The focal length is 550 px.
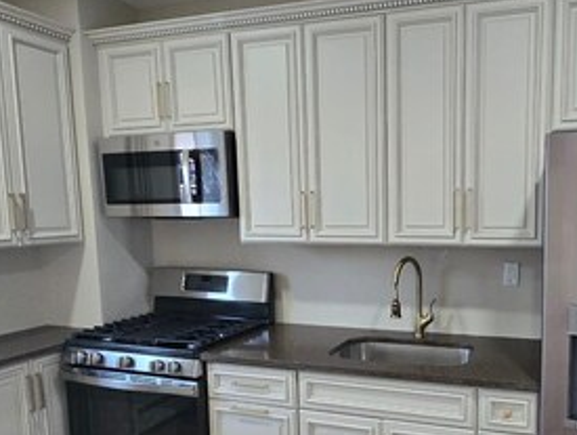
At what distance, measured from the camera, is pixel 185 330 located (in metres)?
2.93

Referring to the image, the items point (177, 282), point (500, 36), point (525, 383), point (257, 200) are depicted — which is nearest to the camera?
point (525, 383)

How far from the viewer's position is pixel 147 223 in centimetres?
357

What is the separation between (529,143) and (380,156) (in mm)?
665

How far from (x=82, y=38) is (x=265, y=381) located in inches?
79.1

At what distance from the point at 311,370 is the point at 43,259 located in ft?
5.94

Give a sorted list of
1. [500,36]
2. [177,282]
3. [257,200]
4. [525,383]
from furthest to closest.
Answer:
[177,282]
[257,200]
[500,36]
[525,383]

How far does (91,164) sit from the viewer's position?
3.25 m

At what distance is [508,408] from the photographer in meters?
1.92

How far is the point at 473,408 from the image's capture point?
1.99 metres

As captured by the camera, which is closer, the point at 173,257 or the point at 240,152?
the point at 240,152

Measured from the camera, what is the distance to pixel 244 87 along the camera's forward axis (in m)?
2.86

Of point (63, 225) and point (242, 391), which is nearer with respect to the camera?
point (242, 391)

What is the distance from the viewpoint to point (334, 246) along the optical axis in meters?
3.00

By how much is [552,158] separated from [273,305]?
1.83 metres

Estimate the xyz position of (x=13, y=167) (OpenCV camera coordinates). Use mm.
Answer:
(-1216, -205, 2968)

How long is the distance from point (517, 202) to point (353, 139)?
807mm

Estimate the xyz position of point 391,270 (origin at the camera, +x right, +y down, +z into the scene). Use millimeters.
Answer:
(551, 280, 2836)

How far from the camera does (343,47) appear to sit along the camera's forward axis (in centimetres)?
261

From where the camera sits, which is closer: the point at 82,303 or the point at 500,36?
the point at 500,36

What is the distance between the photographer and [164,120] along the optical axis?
309 cm

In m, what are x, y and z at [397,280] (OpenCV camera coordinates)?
(0.56, 0.32, 2.71)

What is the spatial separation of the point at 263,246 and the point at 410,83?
4.10ft
